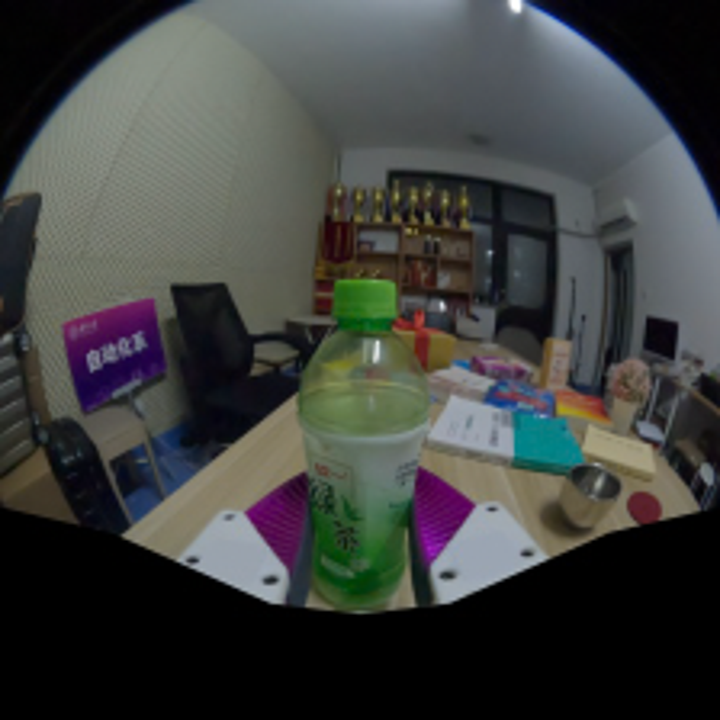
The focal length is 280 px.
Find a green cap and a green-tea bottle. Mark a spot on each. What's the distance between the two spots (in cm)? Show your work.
Green cap: at (368, 300), depth ≈ 9.9 cm
Green-tea bottle: at (364, 435), depth ≈ 9.0 cm
Difference across the image ≈ 4.6 cm
Depth difference = 9.9 - 9.0 = 0.9 cm
Total distance = sqrt(difference across the image^2 + depth difference^2) = sqrt(4.6^2 + 0.9^2) = 4.7 cm
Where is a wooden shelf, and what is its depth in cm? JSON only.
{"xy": [406, 249], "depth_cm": 298.0}
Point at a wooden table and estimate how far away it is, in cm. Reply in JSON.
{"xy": [226, 483], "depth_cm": 26.0}
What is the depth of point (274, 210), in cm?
206.3
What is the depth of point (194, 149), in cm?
104.4
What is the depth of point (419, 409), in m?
0.098
